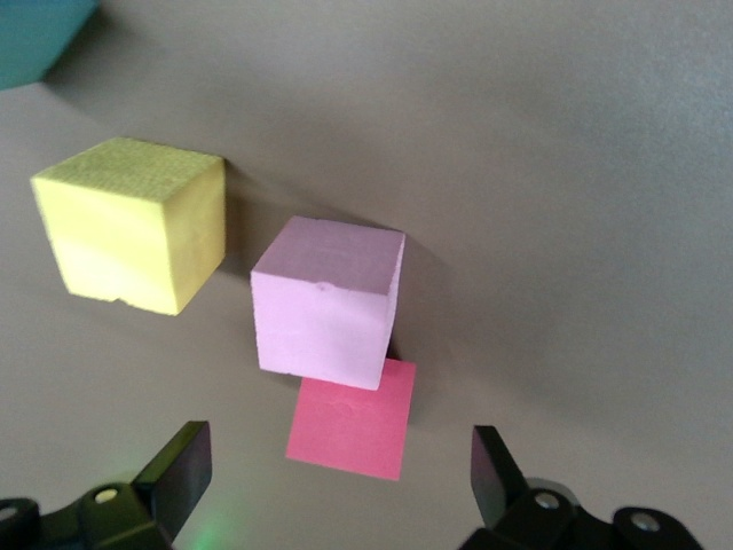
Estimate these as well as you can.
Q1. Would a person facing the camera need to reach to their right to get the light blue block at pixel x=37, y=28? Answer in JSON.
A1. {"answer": "yes"}

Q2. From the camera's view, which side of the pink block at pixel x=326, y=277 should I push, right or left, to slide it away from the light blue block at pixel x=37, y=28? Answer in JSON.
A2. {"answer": "left"}

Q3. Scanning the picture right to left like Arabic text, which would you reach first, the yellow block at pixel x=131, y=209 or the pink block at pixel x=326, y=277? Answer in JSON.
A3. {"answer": "the pink block"}

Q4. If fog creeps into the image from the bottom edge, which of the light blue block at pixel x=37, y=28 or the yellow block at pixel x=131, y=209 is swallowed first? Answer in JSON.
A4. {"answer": "the yellow block"}

